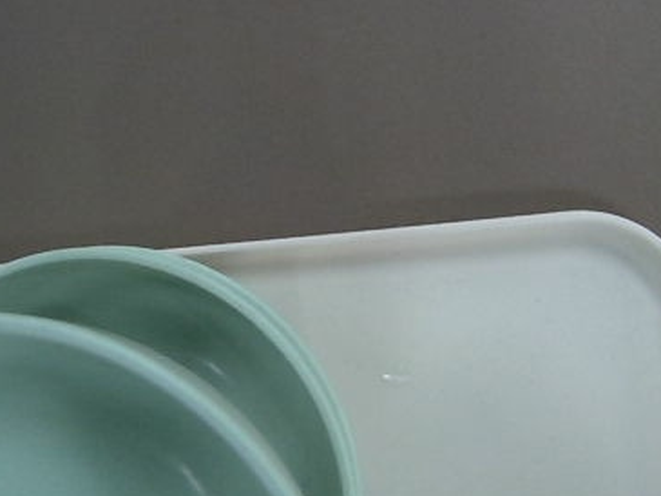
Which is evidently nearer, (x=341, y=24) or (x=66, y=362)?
(x=66, y=362)

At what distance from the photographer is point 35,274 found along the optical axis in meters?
0.275

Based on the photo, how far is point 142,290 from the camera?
0.892ft

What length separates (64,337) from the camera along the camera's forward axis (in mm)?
199

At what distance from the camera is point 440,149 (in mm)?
270

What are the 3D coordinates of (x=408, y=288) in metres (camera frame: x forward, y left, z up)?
(0.271, -0.025, -0.013)

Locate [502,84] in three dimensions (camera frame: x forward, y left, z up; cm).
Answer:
(26.7, -5.4, 5.2)

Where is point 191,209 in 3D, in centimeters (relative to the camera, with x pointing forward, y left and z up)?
(28.1, 4.7, 1.3)

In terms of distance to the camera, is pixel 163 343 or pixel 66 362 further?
pixel 163 343

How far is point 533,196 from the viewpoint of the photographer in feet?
0.875

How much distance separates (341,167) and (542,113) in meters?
0.065

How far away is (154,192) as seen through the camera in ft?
0.926

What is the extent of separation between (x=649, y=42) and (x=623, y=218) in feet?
0.177

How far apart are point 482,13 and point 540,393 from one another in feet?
0.396

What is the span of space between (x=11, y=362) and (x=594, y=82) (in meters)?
0.188

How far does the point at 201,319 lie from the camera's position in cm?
27.2

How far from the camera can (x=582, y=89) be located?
0.866 feet

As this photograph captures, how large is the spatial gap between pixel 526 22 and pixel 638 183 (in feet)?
0.199

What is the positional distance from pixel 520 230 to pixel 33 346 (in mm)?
149

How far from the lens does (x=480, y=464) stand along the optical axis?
26.9 centimetres
